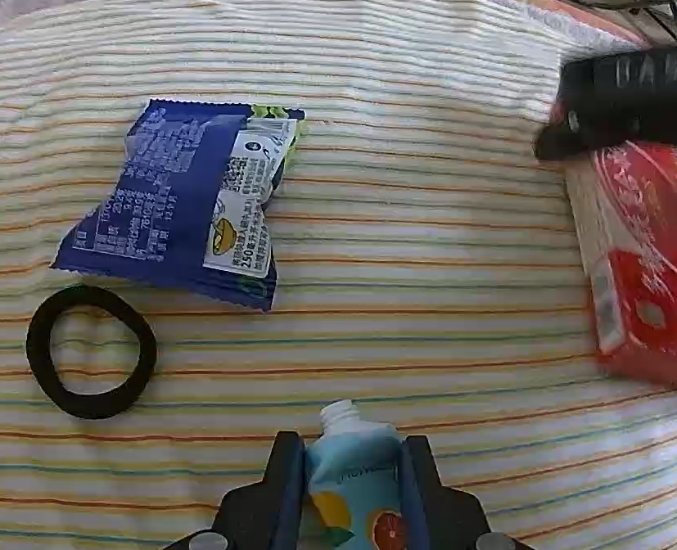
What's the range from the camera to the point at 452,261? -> 16.8 centimetres
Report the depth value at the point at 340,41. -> 24.1 centimetres
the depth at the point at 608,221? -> 15.9 centimetres
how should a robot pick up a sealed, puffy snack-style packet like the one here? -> gently, without crushing it
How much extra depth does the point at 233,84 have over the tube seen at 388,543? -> 10.6 centimetres
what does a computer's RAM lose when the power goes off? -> all its stored data
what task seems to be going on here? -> tabletop pick and place
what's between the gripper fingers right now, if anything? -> A light blue tube with fruit pictures on it is between the fingers.
